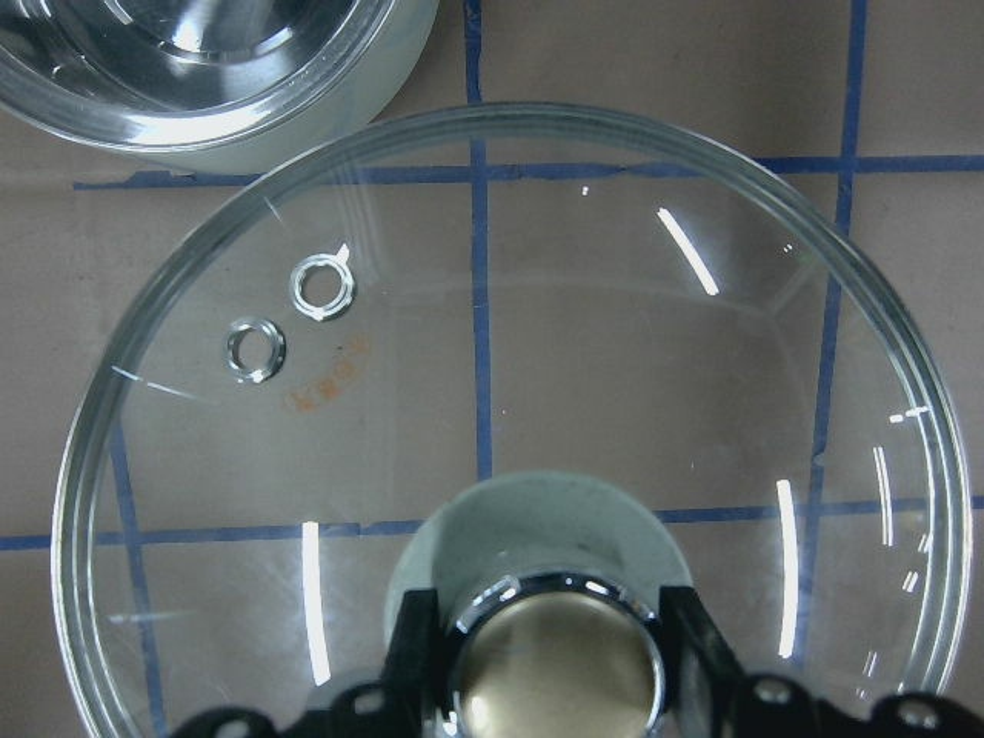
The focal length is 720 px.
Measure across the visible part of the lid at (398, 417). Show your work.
Physical size ≈ 23.8 cm
Edge pixels: (74, 426), (947, 402)
Apparent size = √((947 − 74)² + (426 − 402)²) = 873 px
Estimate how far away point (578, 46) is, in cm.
43.4
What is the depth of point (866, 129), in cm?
45.2
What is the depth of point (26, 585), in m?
0.50
